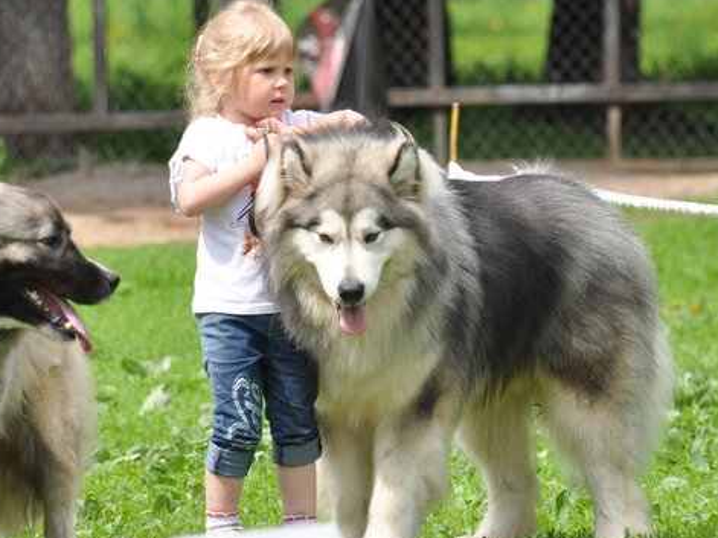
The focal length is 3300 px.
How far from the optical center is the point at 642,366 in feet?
39.2

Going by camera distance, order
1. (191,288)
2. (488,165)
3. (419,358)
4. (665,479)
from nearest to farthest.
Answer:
(419,358)
(665,479)
(191,288)
(488,165)

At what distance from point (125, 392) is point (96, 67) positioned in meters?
11.2

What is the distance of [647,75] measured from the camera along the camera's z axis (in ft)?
118

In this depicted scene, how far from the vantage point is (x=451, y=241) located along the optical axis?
11044mm

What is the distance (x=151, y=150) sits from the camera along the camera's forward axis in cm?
3236

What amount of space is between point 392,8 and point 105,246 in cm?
871

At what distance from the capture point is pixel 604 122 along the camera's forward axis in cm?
3408

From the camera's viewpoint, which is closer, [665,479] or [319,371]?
[319,371]

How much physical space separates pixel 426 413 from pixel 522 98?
17.6 metres

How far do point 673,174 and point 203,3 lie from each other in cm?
525

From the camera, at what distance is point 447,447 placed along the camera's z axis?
36.7ft

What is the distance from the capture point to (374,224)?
1035 centimetres

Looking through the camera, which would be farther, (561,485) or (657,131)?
(657,131)

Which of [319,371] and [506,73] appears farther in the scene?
[506,73]

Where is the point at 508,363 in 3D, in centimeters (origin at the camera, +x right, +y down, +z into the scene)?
(53, 34, 1171)

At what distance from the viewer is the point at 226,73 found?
429 inches

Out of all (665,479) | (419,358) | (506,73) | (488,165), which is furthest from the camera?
(506,73)

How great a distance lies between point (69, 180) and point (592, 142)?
18.8 ft

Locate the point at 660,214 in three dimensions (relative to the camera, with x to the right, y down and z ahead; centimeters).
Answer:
(244, -44, 2667)

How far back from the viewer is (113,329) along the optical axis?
19.5 metres

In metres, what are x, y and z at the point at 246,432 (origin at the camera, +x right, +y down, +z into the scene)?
(-0.37, 0.54, 10.84)

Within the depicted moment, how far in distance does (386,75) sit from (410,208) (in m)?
20.3
